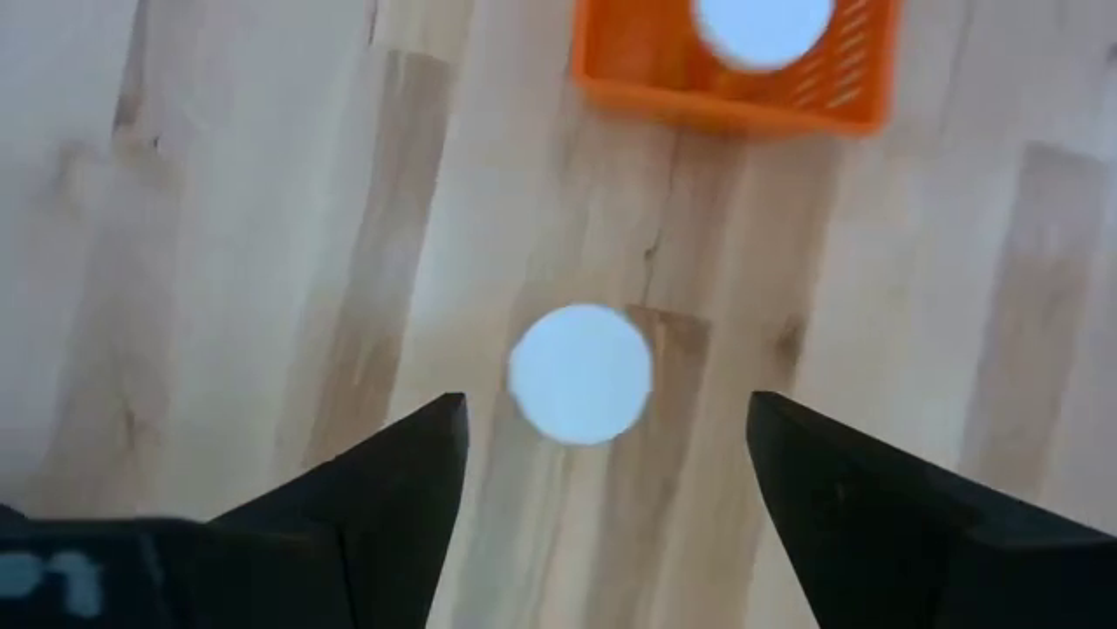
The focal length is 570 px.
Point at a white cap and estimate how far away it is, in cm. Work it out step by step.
Location: (761, 34)
Opposite edges: (702, 35), (822, 35)
Size in the image = 822 - 702 = 120 px
Actual size ≈ 4.0 cm
Distance from the camera = focal length × actual size / size in the image = 570 × 4.0 / 120 = 19.0 cm
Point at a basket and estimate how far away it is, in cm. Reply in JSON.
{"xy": [650, 72], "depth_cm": 24.3}
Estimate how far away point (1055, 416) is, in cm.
26.9
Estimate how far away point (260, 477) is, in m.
0.235
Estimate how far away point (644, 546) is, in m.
0.252
